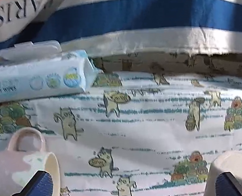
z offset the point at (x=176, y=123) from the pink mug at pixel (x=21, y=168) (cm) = 9.0
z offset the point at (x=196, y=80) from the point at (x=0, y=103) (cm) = 13.6
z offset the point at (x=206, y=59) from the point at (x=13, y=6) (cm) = 21.2
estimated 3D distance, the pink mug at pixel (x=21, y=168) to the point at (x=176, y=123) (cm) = 23.6
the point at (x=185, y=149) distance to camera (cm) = 30.2
